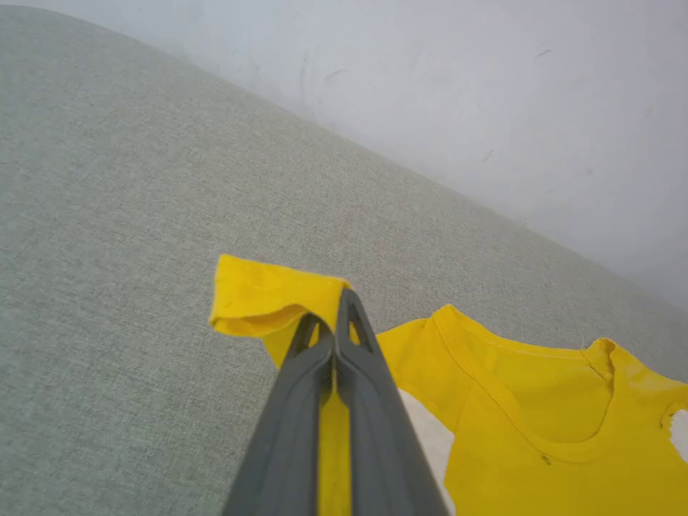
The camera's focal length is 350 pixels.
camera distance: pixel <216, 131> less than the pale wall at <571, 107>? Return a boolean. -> true
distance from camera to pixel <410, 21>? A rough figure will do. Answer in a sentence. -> From the lens, pixel <410, 21> is about 0.38 metres away.
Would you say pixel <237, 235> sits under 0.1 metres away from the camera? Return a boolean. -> false
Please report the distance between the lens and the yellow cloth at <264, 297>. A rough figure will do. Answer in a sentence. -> The camera is separated from the yellow cloth at <264, 297> by 0.10 metres.
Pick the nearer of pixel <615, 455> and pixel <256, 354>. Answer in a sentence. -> Comparing pixel <615, 455> and pixel <256, 354>, the smaller distance from the camera belongs to pixel <256, 354>.
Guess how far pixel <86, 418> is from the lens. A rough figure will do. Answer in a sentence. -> Seen from the camera, pixel <86, 418> lies at a depth of 0.14 metres.
